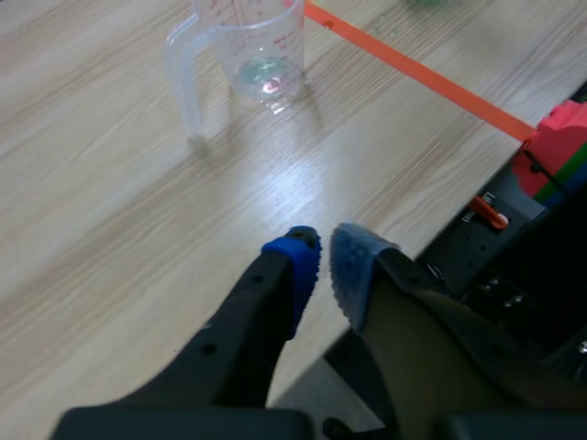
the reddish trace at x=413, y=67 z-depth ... 0.342 meters
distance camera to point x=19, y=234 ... 0.306 meters
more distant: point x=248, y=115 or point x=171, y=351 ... Point x=248, y=115
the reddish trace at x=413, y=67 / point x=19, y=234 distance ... 0.385 meters
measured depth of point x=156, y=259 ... 0.283 meters
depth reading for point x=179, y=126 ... 0.340 meters
